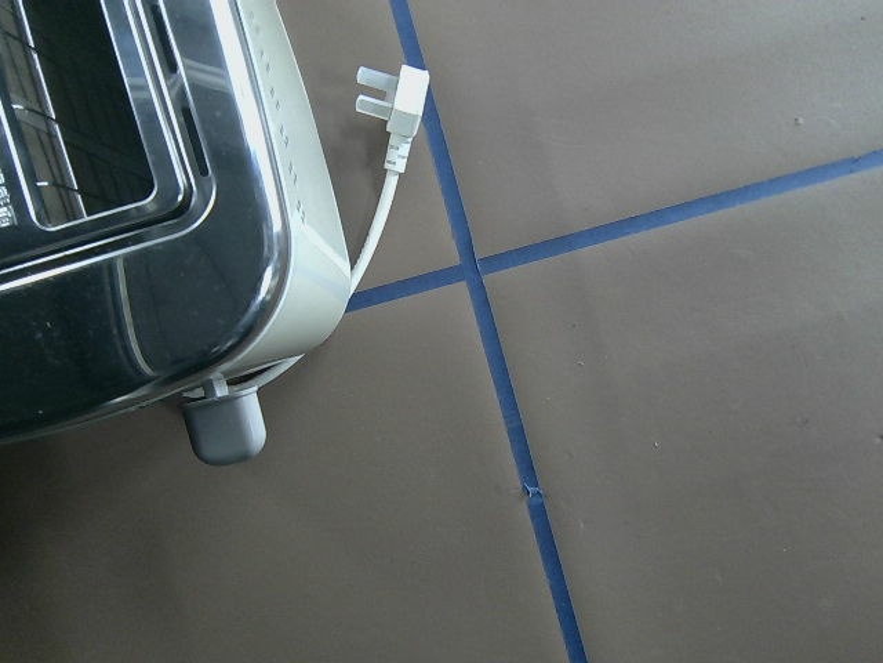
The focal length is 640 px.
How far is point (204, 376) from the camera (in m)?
0.194
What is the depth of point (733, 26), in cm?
36.6
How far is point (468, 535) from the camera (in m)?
0.369
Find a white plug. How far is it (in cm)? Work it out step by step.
Position in the image: (406, 90)
Endpoints: (388, 168), (393, 76)
Apparent span = sqrt((393 - 388)^2 + (168 - 76)^2) = 92 px
Real span ≈ 4.7 cm
Distance from the camera = focal length * real span / apparent span = 640 * 4.7 / 92 = 32.7 cm
